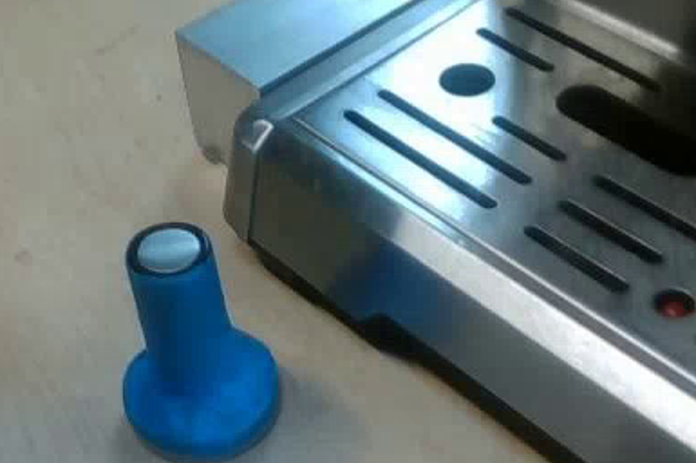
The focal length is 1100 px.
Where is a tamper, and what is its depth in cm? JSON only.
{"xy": [196, 359], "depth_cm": 33.0}
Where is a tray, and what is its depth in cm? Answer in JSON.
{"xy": [597, 169], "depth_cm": 34.1}
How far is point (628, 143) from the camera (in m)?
0.352
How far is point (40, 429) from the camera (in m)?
0.365
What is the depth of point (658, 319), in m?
0.301
